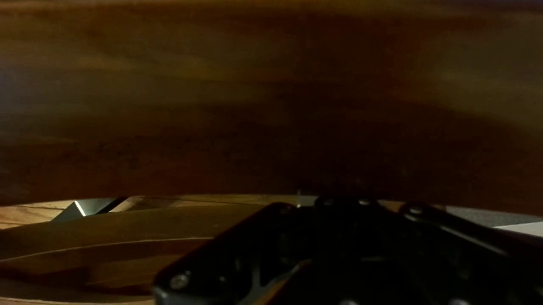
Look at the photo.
The camera is separated from the point at column 311, row 172 by 6 in.
Along the camera's viewing axis, the point at column 221, row 281 is 3 in out.
The Euclidean distance from the point at column 408, row 198 to the point at column 402, row 209 measures 1 in.
The point at column 341, row 172 has a depth from the camera of 6 in.
The estimated depth of the point at column 402, row 209 from the camera is 5 in.
Seen from the camera, the point at column 415, row 217 lies at a depth of 5 in.
Between the point at column 408, row 198 and the point at column 233, row 219, the one more in the foreground is the point at column 408, row 198.
Taking depth into account, the point at column 221, row 281 and the point at column 341, row 172 are 3 in apart.
